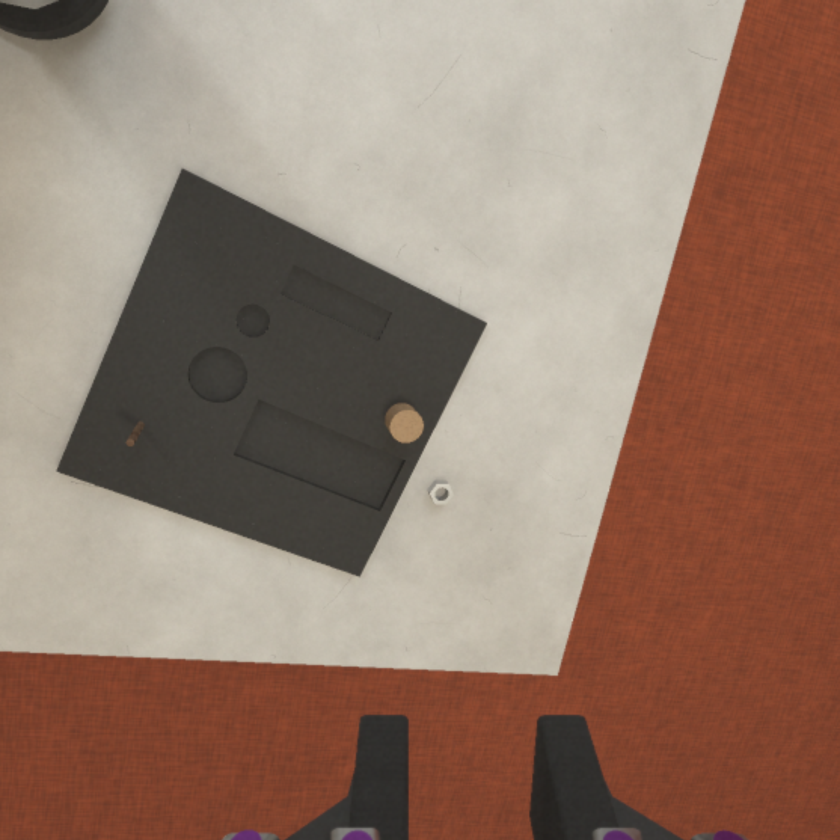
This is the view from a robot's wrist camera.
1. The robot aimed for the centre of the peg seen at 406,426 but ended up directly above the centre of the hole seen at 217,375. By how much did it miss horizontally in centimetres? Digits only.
12.8
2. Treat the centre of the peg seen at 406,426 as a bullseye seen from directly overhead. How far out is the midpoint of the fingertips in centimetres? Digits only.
7.2
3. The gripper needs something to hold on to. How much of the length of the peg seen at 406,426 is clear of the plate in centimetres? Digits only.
1.9
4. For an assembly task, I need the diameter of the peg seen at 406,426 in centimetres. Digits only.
2.3
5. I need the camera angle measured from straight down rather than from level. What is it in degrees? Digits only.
20
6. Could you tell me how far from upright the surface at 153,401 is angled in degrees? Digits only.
90
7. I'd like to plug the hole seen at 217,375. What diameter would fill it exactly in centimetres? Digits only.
3.8
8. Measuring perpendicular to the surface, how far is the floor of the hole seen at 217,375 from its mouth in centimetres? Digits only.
0.6
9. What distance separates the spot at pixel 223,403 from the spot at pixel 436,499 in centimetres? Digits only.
16.8
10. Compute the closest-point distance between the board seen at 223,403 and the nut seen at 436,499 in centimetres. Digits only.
1.9
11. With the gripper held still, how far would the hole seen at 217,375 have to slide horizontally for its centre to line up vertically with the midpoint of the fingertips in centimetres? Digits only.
6.2
